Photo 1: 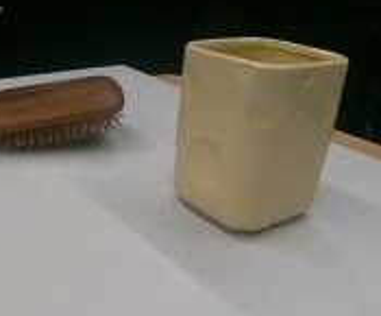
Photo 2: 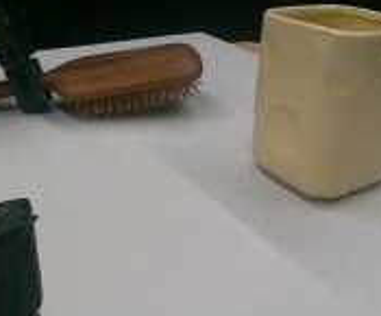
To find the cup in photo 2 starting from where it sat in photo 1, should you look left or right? right
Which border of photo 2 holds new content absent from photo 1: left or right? left
